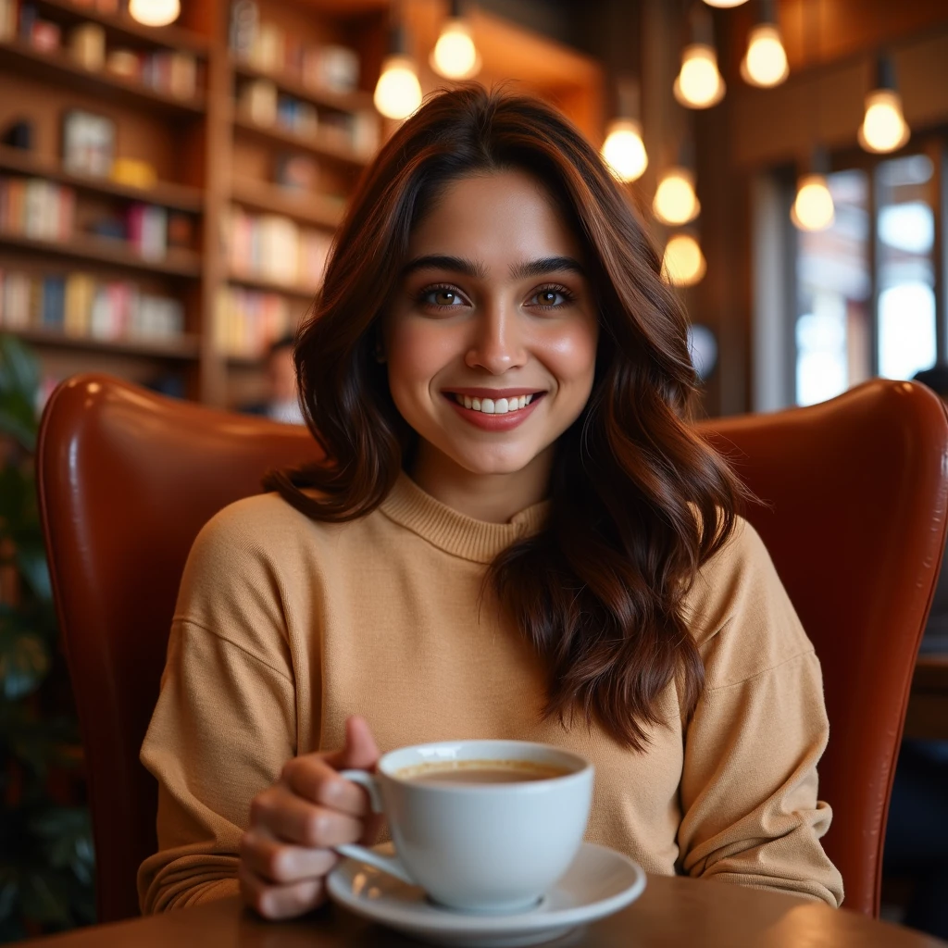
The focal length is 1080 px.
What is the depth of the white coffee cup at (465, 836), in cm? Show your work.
Opposite edges: (338, 846), (581, 844)
Actual span ≈ 12.9 cm
Span in the image = √((581 - 338)² + (846 - 844)²) = 243 px
Distance = focal length × actual span / span in the image = 1080 × 12.9 / 243 = 57.3 cm
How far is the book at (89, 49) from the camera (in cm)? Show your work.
Opposite edges: (87, 23), (87, 69)
Actual span ≈ 19.4 cm
Span in the image = 69 - 23 = 46 px
Distance = focal length × actual span / span in the image = 1080 × 19.4 / 46 = 455.5 cm
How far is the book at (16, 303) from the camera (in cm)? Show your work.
Opposite edges: (16, 271), (16, 328)
Actual span ≈ 23.1 cm
Span in the image = 328 - 271 = 57 px
Distance = focal length × actual span / span in the image = 1080 × 23.1 / 57 = 437.7 cm
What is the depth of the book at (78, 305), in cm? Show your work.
Opposite edges: (82, 273), (73, 336)
Actual span ≈ 26.7 cm
Span in the image = √((82 - 73)² + (336 - 273)²) = 64 px
Distance = focal length × actual span / span in the image = 1080 × 26.7 / 64 = 450.6 cm
